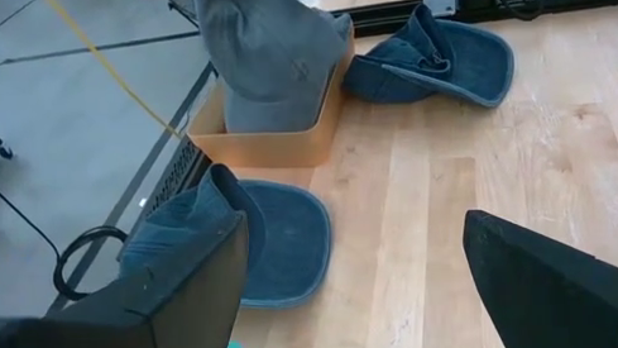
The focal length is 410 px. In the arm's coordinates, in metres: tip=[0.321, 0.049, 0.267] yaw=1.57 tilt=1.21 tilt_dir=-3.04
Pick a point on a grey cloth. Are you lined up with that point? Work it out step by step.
Grey cloth: at (274, 41)
Going straight down, the gripper lands: below the image
Gap right in the image ≈ -0.091 m
Gap up in the image ≈ 0.393 m
Image right, in the arm's axes = (cos(yaw), sin(yaw)) = (cos(1.57), sin(1.57)) = (0.001, 1.000)
Image up, in the arm's axes = (-sin(yaw), cos(yaw)) = (-1.000, 0.001)
Move = gap right × image right + gap up × image up = -0.091 × (0.001, 1.000) + 0.393 × (-1.000, 0.001) = (-0.393, -0.091) m
Target = tip + move = (0.321, 0.049) + (-0.393, -0.091) = (-0.072, -0.042) m
Length of the move = √((-0.393)² + (-0.091)²) = 0.403 m
Lined up (within 0.02 m)? 0.403 ≥ 0.02, so no
